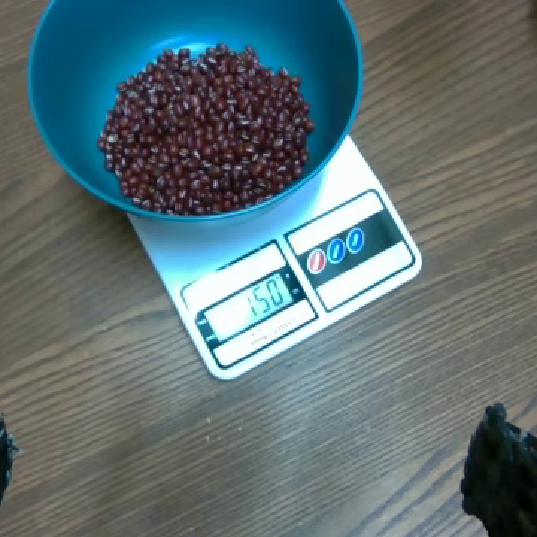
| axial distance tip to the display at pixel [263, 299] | 18.9 cm |
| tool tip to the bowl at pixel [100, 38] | 26.5 cm |
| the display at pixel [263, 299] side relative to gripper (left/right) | Right |
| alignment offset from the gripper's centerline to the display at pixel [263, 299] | Right 1.1 cm, down 7.6 cm |
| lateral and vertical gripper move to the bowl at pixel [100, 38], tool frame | Left 8.4 cm, up 7.0 cm |
